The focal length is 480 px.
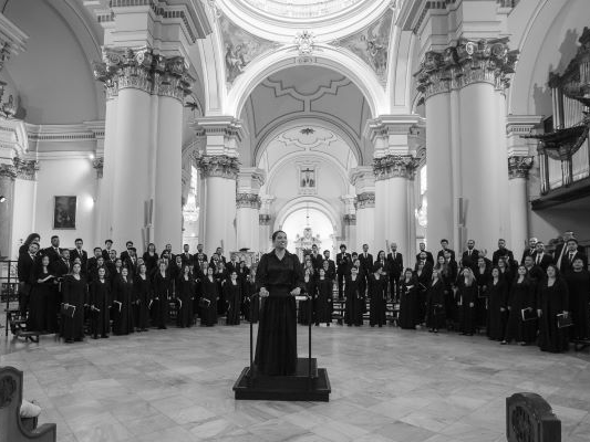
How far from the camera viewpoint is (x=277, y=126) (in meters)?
25.2

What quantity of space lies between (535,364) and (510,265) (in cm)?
240

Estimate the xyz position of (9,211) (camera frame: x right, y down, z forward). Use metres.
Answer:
(-8.91, -0.29, 14.95)

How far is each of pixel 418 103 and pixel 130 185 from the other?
7879mm

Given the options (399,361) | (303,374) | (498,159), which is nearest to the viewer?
(303,374)

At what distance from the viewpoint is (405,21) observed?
10857 millimetres

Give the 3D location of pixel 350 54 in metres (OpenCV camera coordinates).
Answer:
(2.16, -6.50, 18.54)

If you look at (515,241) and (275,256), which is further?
(515,241)

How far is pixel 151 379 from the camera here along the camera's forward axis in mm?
5040

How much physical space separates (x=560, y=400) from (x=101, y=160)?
46.9 ft

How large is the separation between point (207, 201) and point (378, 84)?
801cm

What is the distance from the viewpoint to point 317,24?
733 inches

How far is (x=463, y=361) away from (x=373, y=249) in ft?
51.3

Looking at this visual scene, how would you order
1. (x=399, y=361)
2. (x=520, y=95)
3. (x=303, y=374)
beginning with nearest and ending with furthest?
1. (x=303, y=374)
2. (x=399, y=361)
3. (x=520, y=95)

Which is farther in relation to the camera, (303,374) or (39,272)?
(39,272)

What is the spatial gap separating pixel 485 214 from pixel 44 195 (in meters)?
13.9

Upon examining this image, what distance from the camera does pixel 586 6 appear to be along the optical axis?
542 inches

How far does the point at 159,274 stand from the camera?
9427 mm

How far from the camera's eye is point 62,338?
307 inches

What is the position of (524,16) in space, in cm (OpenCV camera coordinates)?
(664, -595, 1372)

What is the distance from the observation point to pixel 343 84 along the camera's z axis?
75.6 feet

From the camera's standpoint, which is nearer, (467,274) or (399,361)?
(399,361)

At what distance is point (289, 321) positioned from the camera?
4653 mm
